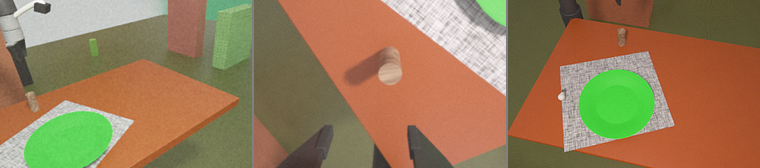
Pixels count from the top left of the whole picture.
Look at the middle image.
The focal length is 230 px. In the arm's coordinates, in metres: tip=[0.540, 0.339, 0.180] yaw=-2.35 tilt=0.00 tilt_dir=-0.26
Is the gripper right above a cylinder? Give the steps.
Cylinder: at (390, 66)
Spot straight below the gripper: (379, 48)
Error right in the picture ~ 0.016 m
Error up in the picture ~ 0.001 m
Picture right, in the arm's axes = (cos(yaw), sin(yaw)) = (cos(-2.35), sin(-2.35)) = (-0.703, -0.711)
Picture up, in the arm's axes = (-sin(yaw), cos(yaw)) = (0.711, -0.703)
Move = error right * picture right + error up * picture up = 0.016 * (-0.703, -0.711) + 0.001 * (0.711, -0.703) = (-0.011, -0.012) m
Target = tip + move = (0.540, 0.339) + (-0.011, -0.012) = (0.529, 0.327) m
Length of the move = sqrt((-0.011)**2 + (-0.012)**2) = 0.016 m
Lined up (within 0.02 m)? 0.016 < 0.02, so yes
